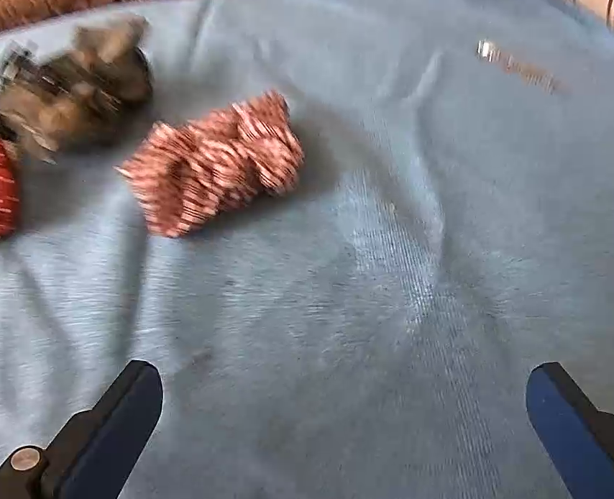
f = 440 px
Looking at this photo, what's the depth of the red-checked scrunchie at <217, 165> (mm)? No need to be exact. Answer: 186 mm
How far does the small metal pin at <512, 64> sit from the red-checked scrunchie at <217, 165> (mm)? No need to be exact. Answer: 267 mm
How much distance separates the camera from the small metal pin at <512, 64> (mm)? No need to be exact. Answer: 311 mm
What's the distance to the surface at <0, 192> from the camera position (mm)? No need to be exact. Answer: 183 mm
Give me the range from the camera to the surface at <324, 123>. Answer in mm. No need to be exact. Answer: 254 mm
